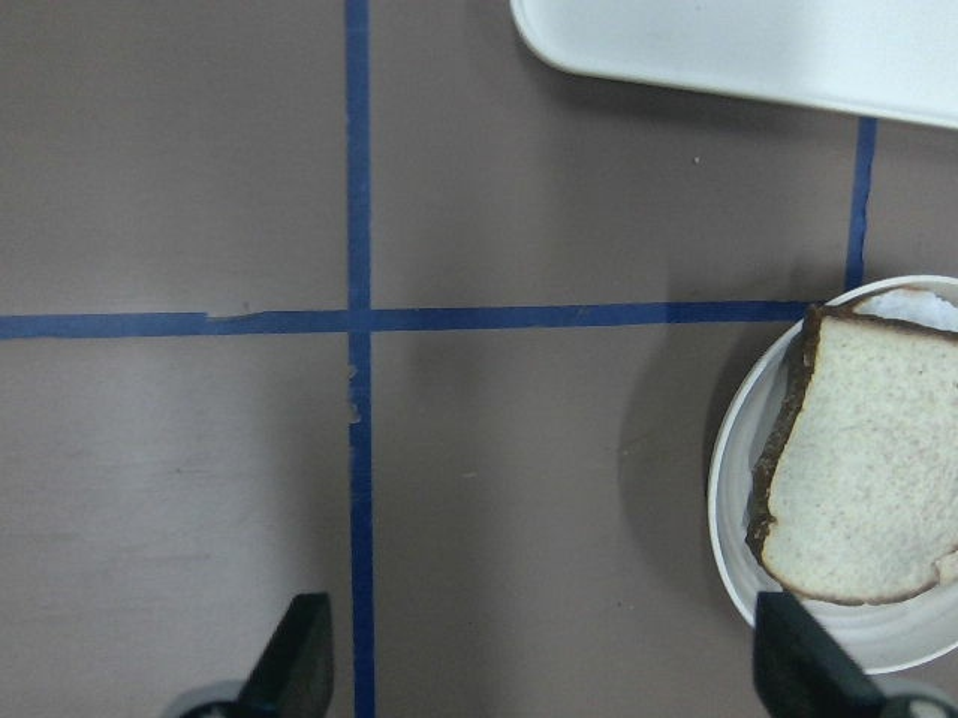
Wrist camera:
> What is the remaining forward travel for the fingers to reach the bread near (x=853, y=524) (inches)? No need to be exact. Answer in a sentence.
Along where the gripper points, the separation between its tips and the bread near (x=853, y=524) is 6 in.
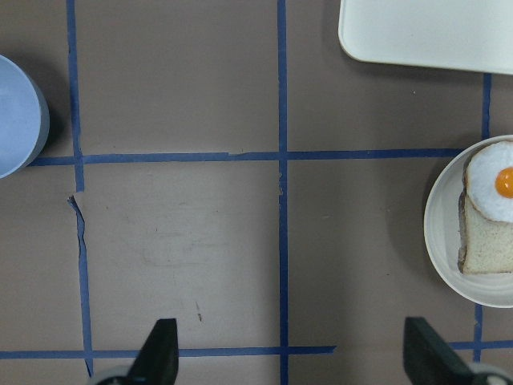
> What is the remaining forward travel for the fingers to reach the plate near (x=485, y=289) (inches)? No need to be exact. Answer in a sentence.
Along where the gripper points, the separation between its tips and the plate near (x=485, y=289) is 11 in.
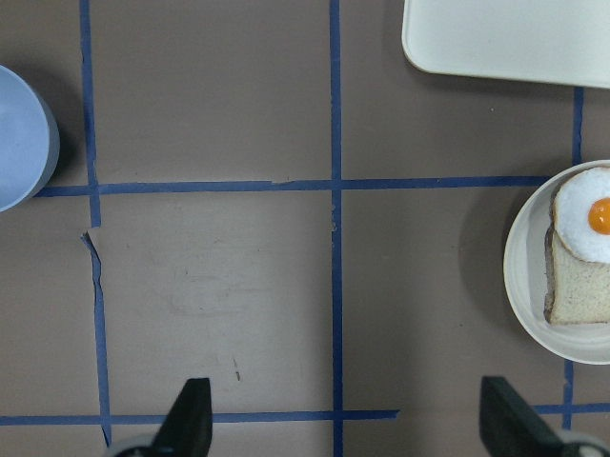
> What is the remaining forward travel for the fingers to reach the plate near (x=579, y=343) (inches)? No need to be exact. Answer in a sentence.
Along where the gripper points, the separation between its tips and the plate near (x=579, y=343) is 11 in.
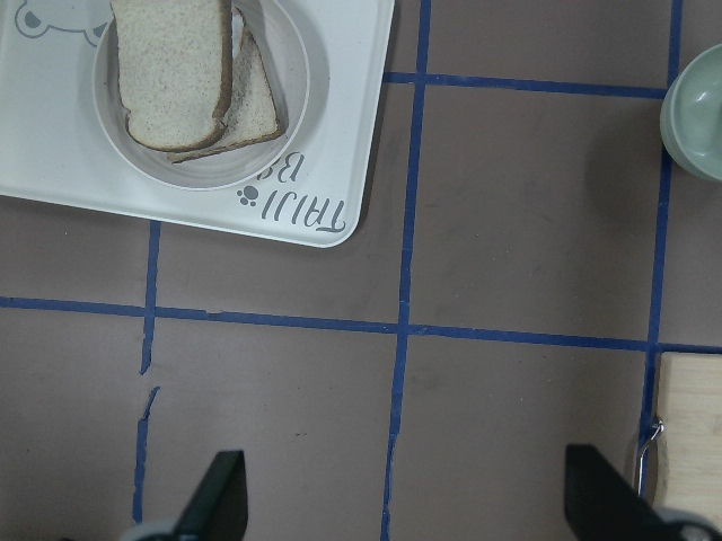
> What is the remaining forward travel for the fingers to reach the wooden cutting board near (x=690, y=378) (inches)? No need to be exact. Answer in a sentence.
Along where the gripper points, the separation between its tips and the wooden cutting board near (x=690, y=378) is 12 in.
